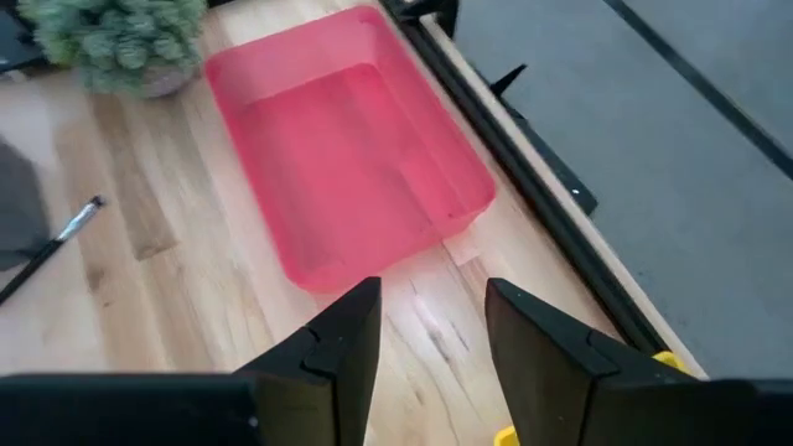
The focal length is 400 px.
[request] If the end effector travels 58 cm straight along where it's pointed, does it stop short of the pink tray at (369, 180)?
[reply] No
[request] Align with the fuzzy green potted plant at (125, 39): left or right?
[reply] Left
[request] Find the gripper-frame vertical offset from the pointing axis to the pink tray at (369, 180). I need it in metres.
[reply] Down by 0.047 m
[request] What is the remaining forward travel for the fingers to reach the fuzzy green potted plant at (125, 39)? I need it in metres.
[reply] Roughly 0.281 m
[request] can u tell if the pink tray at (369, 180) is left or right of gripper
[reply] Left
